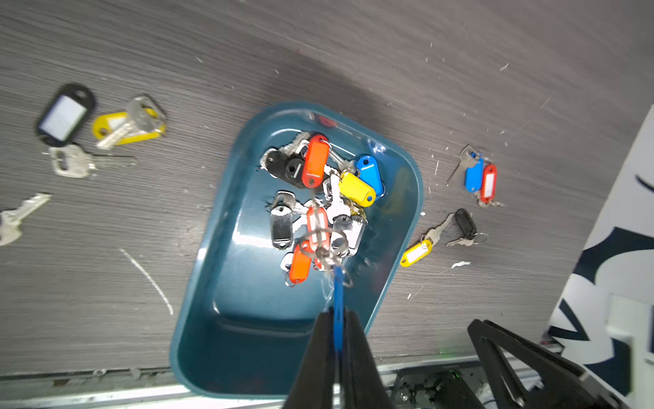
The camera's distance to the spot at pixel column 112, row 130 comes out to 0.181 metres.
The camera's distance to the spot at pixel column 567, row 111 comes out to 0.323 metres.
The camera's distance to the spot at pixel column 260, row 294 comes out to 0.250 metres.
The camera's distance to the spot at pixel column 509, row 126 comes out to 0.299 metres.
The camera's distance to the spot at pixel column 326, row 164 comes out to 0.230 metres.
